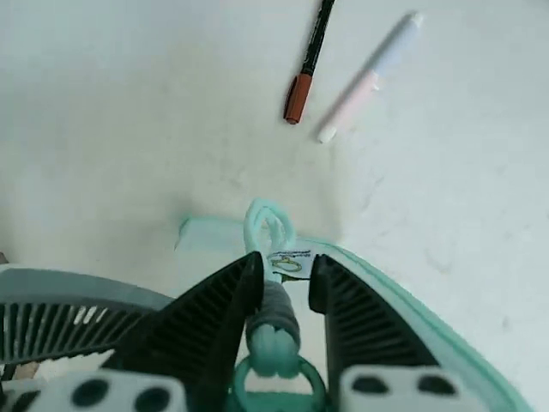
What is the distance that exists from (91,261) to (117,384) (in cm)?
22.6

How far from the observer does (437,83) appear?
0.294 metres

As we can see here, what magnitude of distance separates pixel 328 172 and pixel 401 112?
0.071m

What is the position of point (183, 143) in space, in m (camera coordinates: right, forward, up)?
(-0.071, 0.278, 0.045)

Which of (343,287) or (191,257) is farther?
(191,257)

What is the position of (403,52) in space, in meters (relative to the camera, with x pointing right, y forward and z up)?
(0.091, 0.292, 0.115)

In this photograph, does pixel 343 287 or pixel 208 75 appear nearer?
pixel 343 287

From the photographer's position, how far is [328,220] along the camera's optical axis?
28.8 centimetres

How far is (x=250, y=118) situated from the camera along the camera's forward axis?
282 mm

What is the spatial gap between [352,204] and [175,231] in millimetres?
131

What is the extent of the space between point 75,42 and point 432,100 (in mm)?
261

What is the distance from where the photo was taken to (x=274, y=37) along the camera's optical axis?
0.283 m

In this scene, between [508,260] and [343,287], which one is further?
[508,260]

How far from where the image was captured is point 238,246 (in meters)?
0.280

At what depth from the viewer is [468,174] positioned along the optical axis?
297mm

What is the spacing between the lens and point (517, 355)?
0.997 feet

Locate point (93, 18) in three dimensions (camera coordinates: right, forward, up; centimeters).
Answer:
(-13.2, 27.1, 13.1)

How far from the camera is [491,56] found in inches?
11.73

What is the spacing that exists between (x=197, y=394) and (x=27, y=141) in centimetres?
26.0

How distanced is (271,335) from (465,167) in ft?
0.780

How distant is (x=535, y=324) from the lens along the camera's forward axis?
0.998 ft
